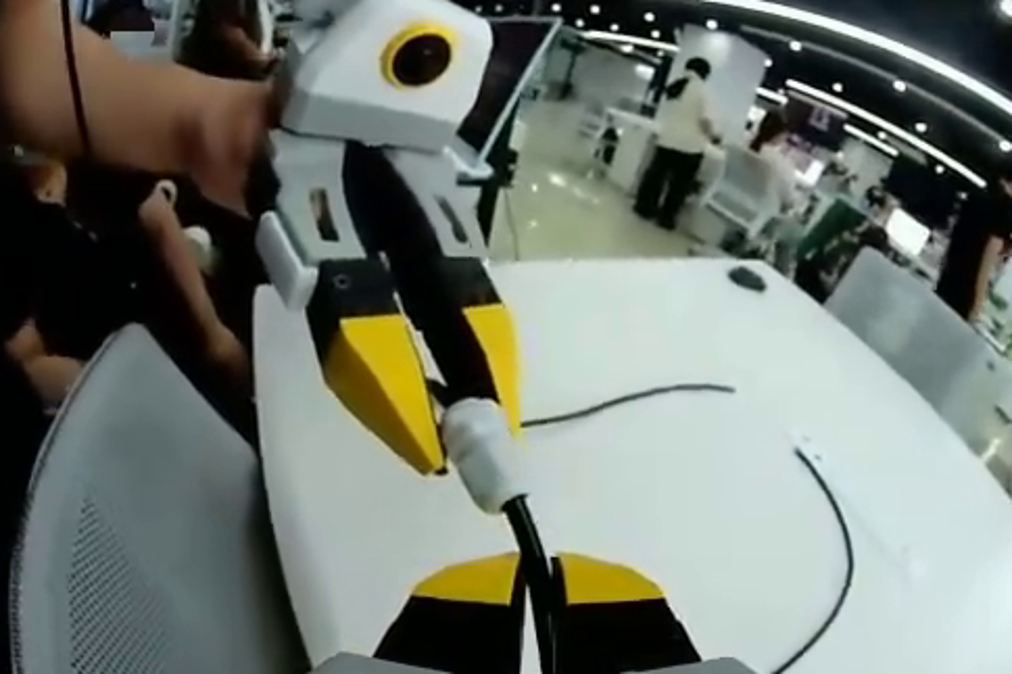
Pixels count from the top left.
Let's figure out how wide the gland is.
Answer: about 2.0 centimetres
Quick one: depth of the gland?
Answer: about 12.1 centimetres
